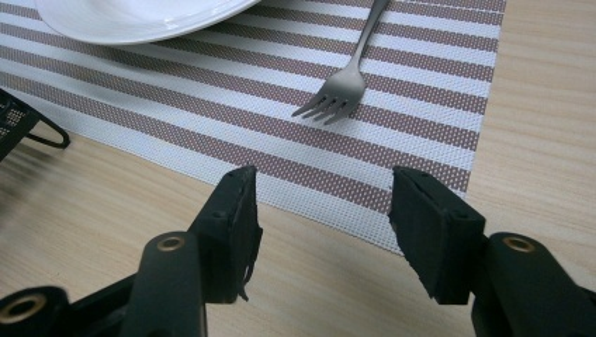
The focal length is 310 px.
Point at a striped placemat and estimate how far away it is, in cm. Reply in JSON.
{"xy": [211, 111], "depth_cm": 18.3}
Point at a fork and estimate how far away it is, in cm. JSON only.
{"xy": [338, 96], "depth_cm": 17.0}
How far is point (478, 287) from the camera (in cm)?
6.6
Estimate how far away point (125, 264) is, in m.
0.146
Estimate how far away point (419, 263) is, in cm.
8.1
